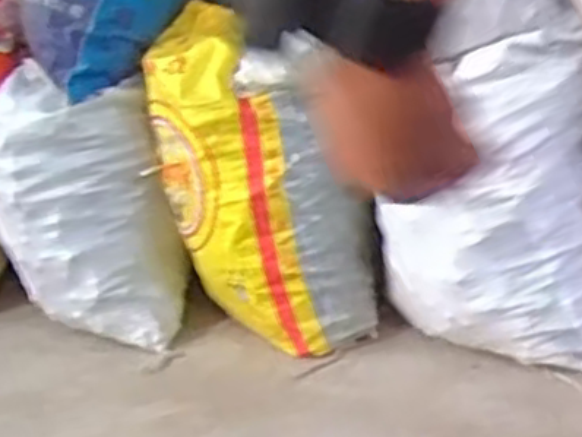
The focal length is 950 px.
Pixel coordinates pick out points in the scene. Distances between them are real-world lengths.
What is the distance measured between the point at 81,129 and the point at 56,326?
30.1 centimetres

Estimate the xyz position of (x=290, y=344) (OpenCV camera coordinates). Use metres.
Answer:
(-0.001, 0.168, 1.278)

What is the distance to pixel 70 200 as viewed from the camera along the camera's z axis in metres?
1.27

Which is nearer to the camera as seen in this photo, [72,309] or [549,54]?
[549,54]

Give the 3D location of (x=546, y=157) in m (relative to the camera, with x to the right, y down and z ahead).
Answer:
(0.307, -0.074, 1.166)

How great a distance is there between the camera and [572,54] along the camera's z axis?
3.854 ft

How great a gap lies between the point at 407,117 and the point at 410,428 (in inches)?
28.78

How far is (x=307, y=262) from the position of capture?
1.26 m

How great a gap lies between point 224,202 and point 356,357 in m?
0.27

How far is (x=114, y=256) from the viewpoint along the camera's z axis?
129.4 cm

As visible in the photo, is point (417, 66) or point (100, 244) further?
point (100, 244)

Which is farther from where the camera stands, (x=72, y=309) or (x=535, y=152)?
(x=72, y=309)

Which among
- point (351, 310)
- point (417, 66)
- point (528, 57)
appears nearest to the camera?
point (417, 66)

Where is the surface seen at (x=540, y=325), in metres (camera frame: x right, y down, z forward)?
(0.302, 0.130, 1.178)

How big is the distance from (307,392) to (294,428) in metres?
0.07

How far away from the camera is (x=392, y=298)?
1.33 metres

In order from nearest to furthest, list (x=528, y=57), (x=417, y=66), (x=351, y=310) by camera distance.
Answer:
1. (x=417, y=66)
2. (x=528, y=57)
3. (x=351, y=310)

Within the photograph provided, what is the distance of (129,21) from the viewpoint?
127.4 centimetres

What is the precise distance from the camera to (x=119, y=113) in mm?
1278

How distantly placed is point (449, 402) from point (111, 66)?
24.31 inches

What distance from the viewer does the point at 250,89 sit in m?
1.19

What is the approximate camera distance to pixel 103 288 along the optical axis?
4.212 ft

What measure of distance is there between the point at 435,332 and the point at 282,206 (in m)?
0.26
